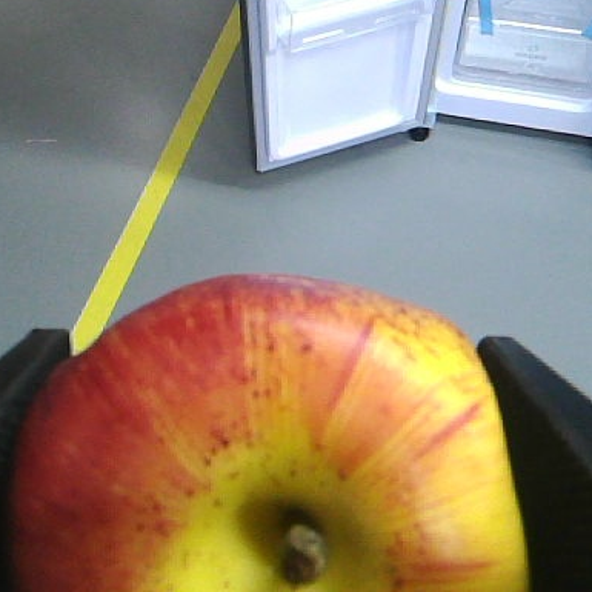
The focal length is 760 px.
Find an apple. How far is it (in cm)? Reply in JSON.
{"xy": [263, 434], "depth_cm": 8.9}
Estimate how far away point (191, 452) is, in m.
0.089
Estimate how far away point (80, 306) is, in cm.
142.6
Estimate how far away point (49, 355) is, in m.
0.108
